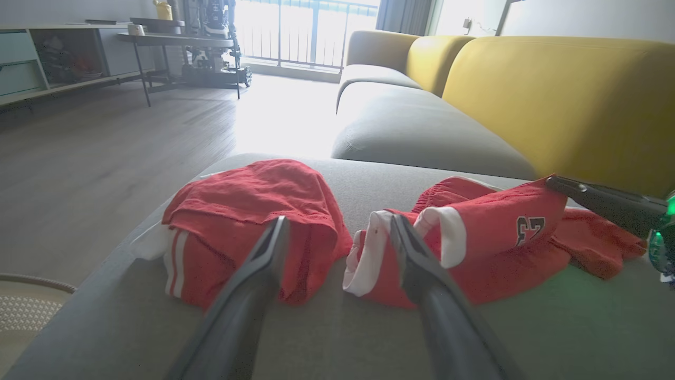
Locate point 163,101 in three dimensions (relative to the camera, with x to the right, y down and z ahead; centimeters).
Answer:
(-139.3, -80.3, 201.7)

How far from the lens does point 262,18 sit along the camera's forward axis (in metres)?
3.39

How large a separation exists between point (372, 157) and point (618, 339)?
21.32 inches

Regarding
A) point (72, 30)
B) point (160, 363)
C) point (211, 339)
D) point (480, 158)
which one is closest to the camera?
point (211, 339)

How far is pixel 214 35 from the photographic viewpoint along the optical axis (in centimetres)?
237.4

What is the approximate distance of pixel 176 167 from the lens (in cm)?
118.2

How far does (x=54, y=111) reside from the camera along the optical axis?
1.61 m

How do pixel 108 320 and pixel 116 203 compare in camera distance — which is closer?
pixel 108 320

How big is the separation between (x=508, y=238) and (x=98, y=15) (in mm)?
3211

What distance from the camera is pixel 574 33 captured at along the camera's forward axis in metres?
1.03

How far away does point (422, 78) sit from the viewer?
192.9 centimetres

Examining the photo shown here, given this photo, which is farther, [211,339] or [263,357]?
[263,357]

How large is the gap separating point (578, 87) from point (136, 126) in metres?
2.06

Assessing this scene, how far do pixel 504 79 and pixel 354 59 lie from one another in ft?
6.56

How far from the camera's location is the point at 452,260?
0.592 feet

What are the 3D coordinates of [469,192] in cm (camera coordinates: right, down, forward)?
(16.7, -1.1, 32.6)

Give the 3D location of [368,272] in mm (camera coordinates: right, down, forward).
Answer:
(26, 61, 221)

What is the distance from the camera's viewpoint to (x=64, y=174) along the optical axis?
3.389 feet

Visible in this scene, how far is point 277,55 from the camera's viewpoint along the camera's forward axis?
3.62m

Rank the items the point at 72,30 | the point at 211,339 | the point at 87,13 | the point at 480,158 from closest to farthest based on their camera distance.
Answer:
the point at 211,339, the point at 480,158, the point at 72,30, the point at 87,13

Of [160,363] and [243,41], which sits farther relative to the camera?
[243,41]

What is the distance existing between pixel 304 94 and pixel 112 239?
92.49 inches

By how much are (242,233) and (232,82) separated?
2833mm
